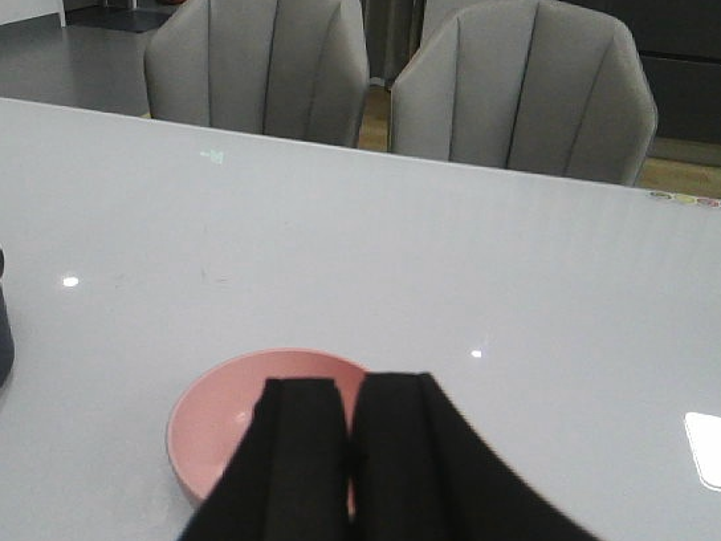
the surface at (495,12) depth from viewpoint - 49.6 inches
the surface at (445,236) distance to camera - 27.9 inches
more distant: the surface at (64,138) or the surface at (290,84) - the surface at (290,84)
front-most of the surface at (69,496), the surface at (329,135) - the surface at (69,496)
